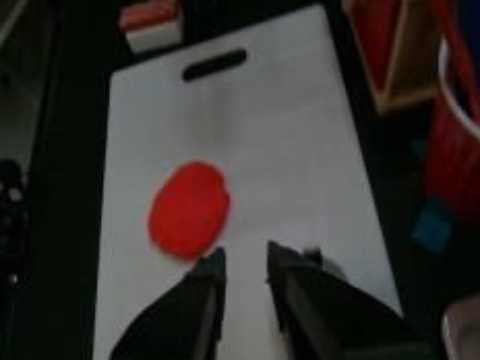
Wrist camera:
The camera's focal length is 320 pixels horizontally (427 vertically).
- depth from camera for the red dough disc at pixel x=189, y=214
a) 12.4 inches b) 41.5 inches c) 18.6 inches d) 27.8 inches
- a) 12.4 inches
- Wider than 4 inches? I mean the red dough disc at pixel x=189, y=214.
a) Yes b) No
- b) No
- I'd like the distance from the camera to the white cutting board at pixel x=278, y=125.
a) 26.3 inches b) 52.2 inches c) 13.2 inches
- c) 13.2 inches
